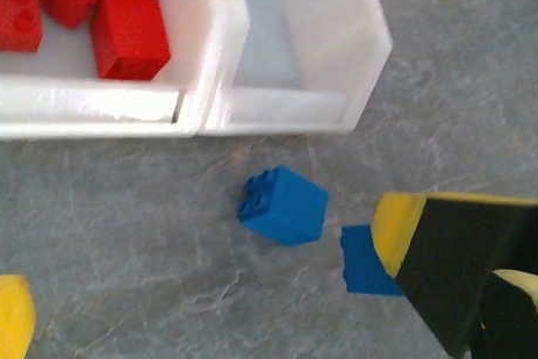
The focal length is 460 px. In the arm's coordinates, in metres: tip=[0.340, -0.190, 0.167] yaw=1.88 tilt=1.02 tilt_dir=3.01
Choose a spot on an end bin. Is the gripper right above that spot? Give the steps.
End bin: pixel (364, 5)
Spot straight below the gripper: (66, 317)
Gap right in the picture ≈ 0.138 m
Gap up in the picture ≈ 0.187 m
Picture right, in the arm's axes = (cos(yaw), sin(yaw)) = (cos(1.88), sin(1.88)) = (-0.304, 0.953)
Picture up, in the arm's axes = (-sin(yaw), cos(yaw)) = (-0.953, -0.304)
Move = gap right × picture right + gap up × picture up = 0.138 × (-0.304, 0.953) + 0.187 × (-0.953, -0.304) = (-0.220, 0.075) m
Goal = tip + move = (0.340, -0.190) + (-0.220, 0.075) = (0.120, -0.115) m
Distance to move = √((-0.220)² + 0.075²) = 0.232 m
Lined up (within 0.02 m)? 0.232 ≥ 0.02, so no
